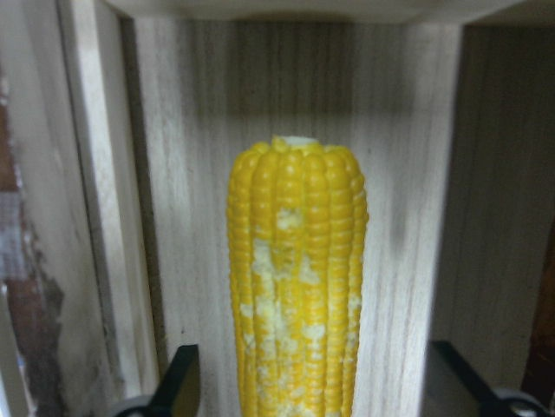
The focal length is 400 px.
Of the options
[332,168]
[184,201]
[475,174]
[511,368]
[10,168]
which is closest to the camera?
[10,168]

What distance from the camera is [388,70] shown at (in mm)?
164

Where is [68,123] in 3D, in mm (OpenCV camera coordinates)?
(-57, -23, 108)

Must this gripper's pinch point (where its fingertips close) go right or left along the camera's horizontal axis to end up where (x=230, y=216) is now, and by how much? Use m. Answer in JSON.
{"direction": "left", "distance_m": 0.027}

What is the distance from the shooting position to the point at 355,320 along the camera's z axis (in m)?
0.126

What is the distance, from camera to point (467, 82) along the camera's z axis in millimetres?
170

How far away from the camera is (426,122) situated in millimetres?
173

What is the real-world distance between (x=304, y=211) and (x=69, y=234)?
6.2 centimetres

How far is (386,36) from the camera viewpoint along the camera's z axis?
0.525 feet

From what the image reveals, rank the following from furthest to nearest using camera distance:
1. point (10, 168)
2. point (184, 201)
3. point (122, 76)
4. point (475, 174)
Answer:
point (475, 174) → point (184, 201) → point (122, 76) → point (10, 168)

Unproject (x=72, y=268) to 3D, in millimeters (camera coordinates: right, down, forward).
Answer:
(-53, 15, 104)

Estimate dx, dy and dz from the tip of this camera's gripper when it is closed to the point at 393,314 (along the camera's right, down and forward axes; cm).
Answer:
(4.3, -0.7, 3.6)

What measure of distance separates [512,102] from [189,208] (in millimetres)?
147

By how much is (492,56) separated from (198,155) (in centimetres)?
12.9

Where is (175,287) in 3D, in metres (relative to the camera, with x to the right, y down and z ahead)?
(-0.044, 0.033, 0.171)

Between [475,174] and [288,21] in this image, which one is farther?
[475,174]

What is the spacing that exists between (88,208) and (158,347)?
0.274ft

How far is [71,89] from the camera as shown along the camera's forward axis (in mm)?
110

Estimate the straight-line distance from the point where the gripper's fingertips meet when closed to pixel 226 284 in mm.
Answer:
46

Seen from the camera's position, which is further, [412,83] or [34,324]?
[412,83]

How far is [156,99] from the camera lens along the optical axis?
0.150 m

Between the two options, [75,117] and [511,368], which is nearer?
[75,117]

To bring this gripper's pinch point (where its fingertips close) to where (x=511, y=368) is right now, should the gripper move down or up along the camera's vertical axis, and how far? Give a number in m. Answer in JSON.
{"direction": "down", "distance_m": 0.028}

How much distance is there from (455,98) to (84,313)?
0.162 meters

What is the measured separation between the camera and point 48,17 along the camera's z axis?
97 mm

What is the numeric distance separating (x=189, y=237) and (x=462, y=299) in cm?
13.6

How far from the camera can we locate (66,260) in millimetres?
100
